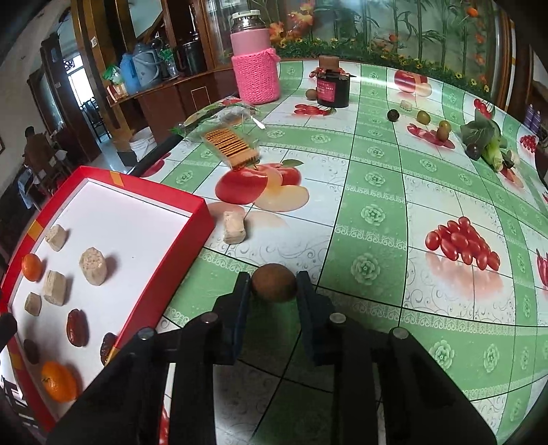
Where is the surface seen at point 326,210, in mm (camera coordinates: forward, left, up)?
(161, -43, 12)

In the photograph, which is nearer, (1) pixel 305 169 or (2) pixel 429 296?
(2) pixel 429 296

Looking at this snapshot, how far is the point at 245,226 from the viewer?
0.528 ft

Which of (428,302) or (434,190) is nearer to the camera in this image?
(428,302)

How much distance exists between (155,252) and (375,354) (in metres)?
0.156

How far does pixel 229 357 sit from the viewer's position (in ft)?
0.207

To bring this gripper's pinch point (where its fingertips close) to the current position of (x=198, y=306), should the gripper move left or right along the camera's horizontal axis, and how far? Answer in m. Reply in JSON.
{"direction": "left", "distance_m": 0.049}

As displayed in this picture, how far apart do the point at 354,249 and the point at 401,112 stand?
0.332 meters

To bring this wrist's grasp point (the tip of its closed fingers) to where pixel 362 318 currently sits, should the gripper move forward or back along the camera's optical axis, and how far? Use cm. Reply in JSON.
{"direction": "back", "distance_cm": 2.2}

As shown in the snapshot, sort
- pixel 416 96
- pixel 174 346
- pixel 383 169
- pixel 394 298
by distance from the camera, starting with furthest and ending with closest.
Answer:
1. pixel 416 96
2. pixel 383 169
3. pixel 394 298
4. pixel 174 346

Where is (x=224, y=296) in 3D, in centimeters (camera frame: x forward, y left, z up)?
(9.5, 2.3, -3.4)

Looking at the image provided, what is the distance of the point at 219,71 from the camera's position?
39.05 inches

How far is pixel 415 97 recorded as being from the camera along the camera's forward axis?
307 mm

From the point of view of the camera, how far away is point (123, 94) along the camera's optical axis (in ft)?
3.667

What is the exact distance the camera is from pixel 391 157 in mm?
200

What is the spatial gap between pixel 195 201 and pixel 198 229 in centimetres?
2.1

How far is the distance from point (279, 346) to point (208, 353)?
0.182ft

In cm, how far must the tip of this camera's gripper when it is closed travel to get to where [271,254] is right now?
2.2

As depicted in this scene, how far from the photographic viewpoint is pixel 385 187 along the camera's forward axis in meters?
0.171

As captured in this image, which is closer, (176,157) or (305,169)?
(305,169)

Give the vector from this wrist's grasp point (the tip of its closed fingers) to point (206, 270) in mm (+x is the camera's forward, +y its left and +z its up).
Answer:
(12, 47, 5)

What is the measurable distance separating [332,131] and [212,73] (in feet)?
3.941

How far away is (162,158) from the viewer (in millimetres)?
252

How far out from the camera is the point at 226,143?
223mm

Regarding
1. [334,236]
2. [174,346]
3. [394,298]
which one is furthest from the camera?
[334,236]

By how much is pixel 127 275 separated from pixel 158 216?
0.059m

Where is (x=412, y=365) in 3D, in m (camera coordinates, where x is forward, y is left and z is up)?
(0.046, -0.046, -0.046)
